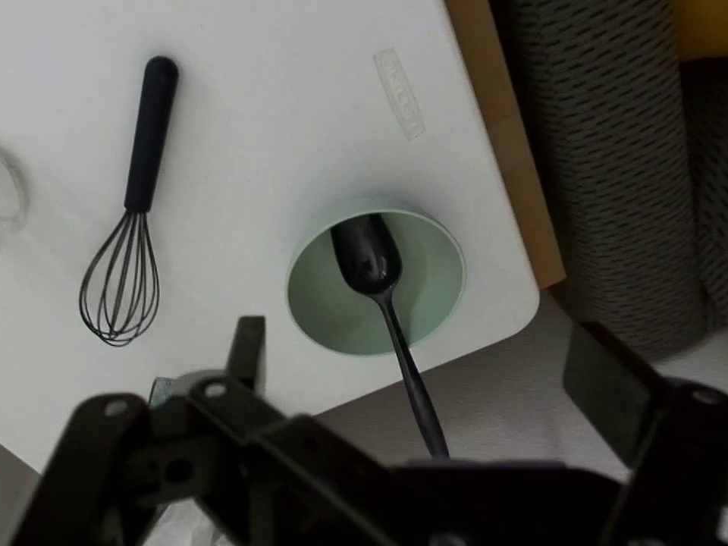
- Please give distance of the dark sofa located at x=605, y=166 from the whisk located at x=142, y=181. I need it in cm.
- That's roughly 44.5 centimetres.
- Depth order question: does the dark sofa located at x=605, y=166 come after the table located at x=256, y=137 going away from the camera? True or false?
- true
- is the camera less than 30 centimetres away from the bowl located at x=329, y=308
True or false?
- false
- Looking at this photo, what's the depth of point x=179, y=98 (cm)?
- Estimated at 42.0 centimetres.
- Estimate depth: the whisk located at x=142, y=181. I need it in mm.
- The camera is 429 millimetres from the whisk located at x=142, y=181.
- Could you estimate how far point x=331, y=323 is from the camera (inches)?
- It's 19.6 inches away.
